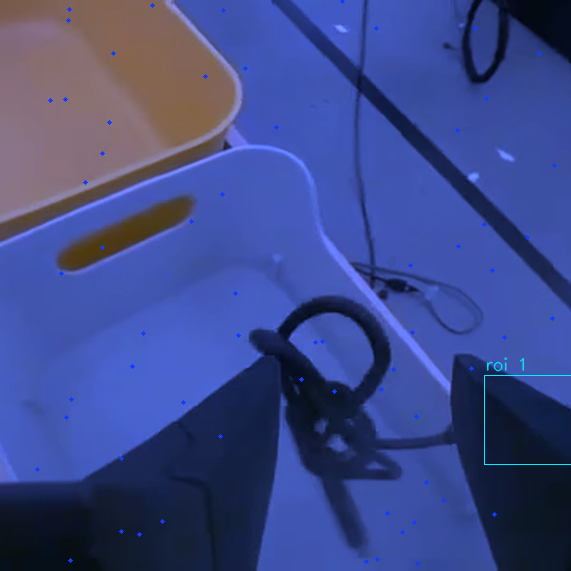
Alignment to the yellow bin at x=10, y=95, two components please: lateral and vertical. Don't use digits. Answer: Left by nineteen centimetres, up by six centimetres.
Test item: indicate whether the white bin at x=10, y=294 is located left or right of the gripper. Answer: Left.
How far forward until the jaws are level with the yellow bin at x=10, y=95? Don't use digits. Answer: Twenty-one centimetres.
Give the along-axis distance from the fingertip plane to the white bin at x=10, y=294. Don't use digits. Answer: Seven centimetres.
